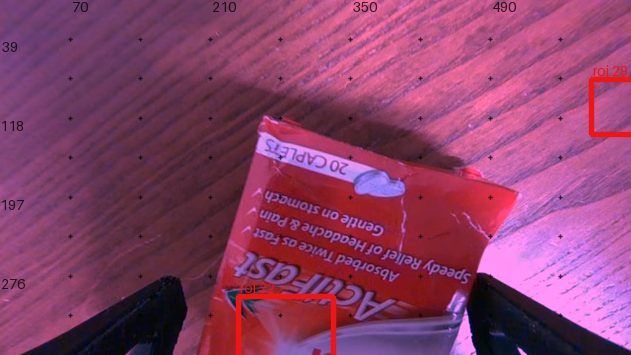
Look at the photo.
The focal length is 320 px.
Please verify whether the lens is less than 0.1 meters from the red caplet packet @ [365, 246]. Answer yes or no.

yes

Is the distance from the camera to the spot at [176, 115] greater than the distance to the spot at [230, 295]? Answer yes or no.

yes

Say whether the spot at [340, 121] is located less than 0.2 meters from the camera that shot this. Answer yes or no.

yes

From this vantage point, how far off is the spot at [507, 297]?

0.076 meters

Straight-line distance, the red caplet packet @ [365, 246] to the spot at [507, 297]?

0.036 meters

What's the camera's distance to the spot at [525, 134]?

0.114 meters

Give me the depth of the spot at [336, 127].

0.117 meters

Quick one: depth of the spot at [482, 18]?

0.113 meters

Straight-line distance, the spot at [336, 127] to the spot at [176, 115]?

0.060 meters

